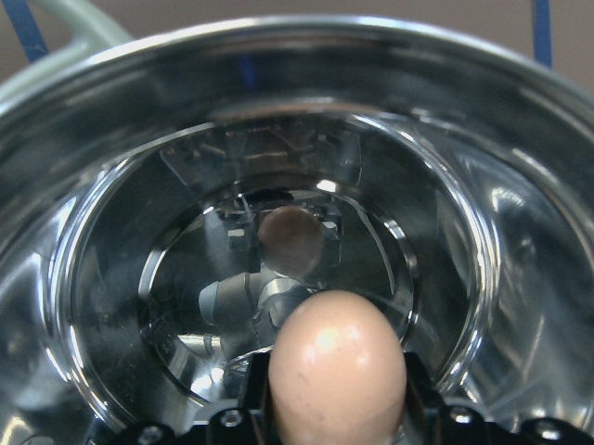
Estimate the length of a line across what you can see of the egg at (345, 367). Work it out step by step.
Physical size ≈ 4.2 cm
Endpoints: (269, 367), (405, 367)
Size in pixels = 405 − 269 = 136 px
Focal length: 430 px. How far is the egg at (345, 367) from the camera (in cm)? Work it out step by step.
Distance = focal length × physical size ÷ size in pixels = 430 × 4.2 ÷ 136 = 13.3 cm
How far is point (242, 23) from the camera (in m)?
0.078
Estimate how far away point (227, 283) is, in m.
0.191
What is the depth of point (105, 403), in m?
0.191
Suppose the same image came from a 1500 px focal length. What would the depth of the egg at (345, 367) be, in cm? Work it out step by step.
Distance = focal length × physical size ÷ size in pixels = 1500 × 4.2 ÷ 136 = 46.3 cm
